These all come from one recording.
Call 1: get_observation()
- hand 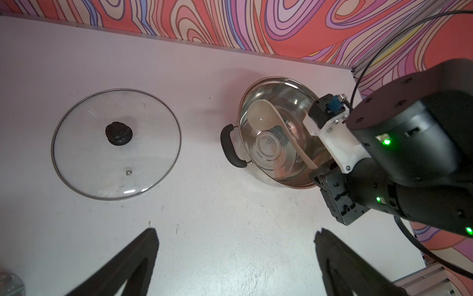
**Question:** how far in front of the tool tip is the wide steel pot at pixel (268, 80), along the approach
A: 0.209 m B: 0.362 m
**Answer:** B

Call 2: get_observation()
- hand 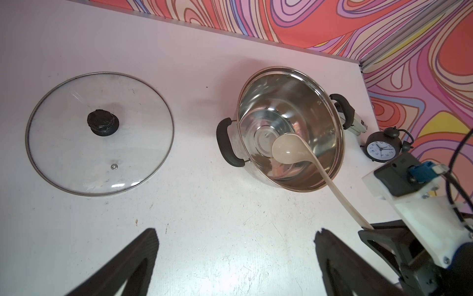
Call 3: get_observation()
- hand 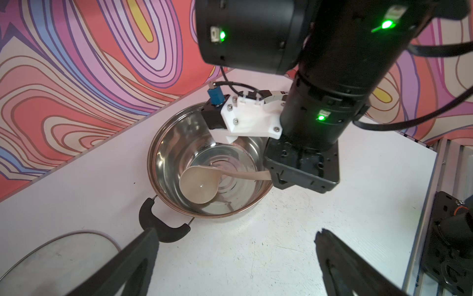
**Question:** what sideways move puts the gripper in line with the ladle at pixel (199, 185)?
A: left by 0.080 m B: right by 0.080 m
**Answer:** A

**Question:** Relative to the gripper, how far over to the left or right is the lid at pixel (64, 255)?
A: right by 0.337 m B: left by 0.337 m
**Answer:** B

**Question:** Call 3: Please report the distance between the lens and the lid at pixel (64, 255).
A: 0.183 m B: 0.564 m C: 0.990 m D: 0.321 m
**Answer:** D

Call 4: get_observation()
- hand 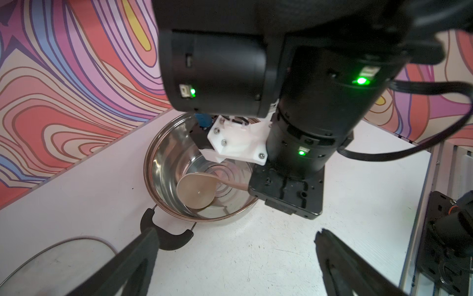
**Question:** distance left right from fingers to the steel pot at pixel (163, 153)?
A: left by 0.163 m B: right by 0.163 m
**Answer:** A

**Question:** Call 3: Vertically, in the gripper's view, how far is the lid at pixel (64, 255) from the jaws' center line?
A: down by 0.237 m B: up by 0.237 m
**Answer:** A

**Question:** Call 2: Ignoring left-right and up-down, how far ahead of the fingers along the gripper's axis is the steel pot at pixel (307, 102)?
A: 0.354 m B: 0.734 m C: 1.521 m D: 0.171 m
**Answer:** A

